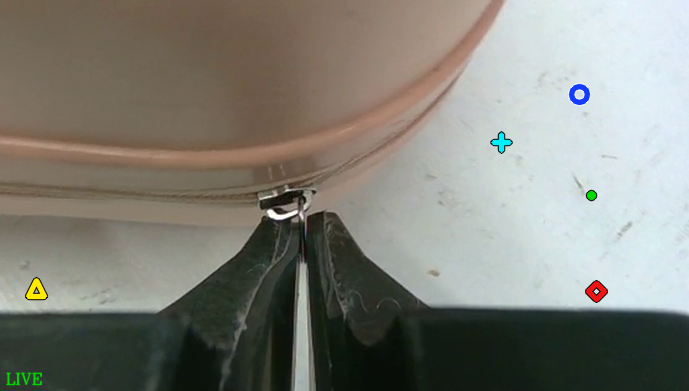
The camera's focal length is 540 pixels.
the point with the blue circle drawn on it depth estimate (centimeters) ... 29.1
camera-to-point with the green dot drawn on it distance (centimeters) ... 27.7
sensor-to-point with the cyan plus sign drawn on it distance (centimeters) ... 27.7
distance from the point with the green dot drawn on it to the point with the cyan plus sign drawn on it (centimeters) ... 5.2
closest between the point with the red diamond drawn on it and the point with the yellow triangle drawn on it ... point with the yellow triangle drawn on it
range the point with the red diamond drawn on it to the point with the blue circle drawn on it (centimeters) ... 10.3
